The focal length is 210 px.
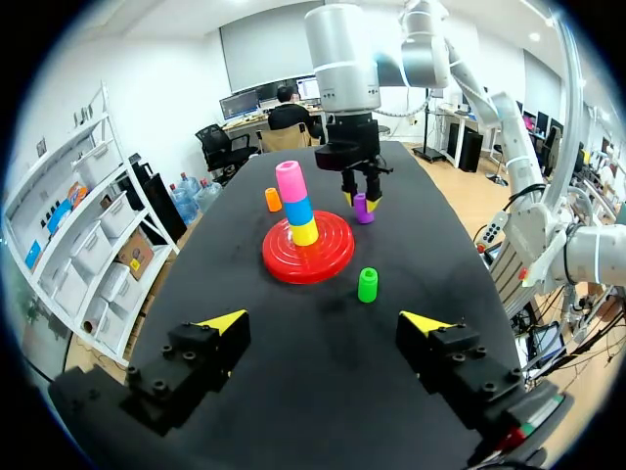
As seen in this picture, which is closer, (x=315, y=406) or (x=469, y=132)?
(x=315, y=406)

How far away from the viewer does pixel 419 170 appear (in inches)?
22.78

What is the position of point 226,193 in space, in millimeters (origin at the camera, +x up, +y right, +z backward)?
(154, -322, -626)

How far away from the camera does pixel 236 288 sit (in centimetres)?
33.7

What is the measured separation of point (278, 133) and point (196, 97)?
1.590m

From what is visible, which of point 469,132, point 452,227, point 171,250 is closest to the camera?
point 452,227

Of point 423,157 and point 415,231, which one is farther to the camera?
point 423,157

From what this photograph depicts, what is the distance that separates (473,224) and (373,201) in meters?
1.293

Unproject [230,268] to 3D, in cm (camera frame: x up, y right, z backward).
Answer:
(-5.8, -18.1, -37.3)

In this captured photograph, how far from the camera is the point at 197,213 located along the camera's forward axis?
6.168ft

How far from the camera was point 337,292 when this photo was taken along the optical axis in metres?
0.310

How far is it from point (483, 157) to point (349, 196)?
3091 mm

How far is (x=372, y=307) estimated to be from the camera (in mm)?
282

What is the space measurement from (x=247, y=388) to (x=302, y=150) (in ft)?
2.789

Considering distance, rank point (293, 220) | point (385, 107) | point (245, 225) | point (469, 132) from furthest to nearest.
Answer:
point (385, 107) > point (469, 132) > point (245, 225) > point (293, 220)

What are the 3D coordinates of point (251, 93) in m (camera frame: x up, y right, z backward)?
(2.072, -1.006, -2.268)

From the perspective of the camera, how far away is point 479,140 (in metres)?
1.537

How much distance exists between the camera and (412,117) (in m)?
2.597

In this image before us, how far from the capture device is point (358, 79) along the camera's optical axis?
216mm

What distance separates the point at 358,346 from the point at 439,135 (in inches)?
121.36

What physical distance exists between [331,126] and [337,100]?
0.208 ft

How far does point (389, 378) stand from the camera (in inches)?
7.95
